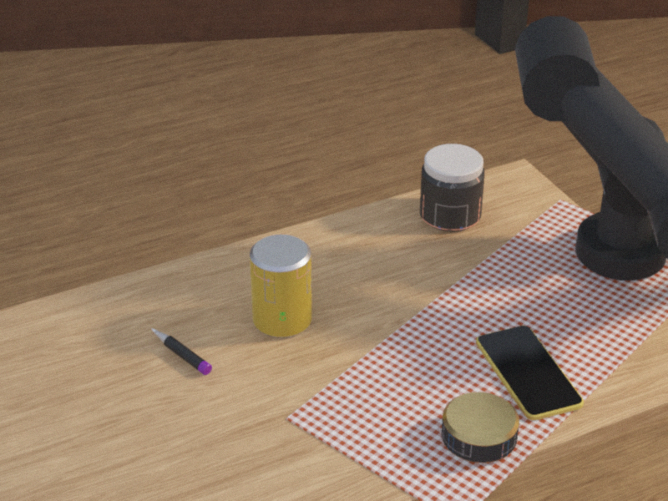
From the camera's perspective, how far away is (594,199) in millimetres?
3460

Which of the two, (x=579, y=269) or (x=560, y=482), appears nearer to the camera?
(x=579, y=269)

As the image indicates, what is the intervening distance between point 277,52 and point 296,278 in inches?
104.17

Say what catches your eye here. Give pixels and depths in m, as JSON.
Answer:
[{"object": "can", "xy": [480, 427], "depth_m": 1.435}, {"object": "phone", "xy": [529, 372], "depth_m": 1.547}]

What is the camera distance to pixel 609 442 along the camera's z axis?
8.982 feet

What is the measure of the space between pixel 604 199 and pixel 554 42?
9.72 inches

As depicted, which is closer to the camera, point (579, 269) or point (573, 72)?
point (573, 72)

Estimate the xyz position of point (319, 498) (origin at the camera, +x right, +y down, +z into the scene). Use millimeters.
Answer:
(-16, 266, 1401)

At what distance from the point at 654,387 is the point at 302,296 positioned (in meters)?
0.431

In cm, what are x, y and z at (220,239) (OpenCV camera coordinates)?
(-28.7, -2.9, 331.8)

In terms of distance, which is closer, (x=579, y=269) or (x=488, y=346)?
(x=488, y=346)

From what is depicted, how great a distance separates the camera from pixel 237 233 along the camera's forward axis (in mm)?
3338

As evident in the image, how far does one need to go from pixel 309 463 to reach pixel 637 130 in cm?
54.1

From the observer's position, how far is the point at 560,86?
60.69 inches

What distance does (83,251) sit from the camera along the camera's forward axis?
3275mm

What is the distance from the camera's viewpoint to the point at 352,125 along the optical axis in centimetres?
376.3

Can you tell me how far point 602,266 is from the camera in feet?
5.570

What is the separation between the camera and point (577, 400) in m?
1.509
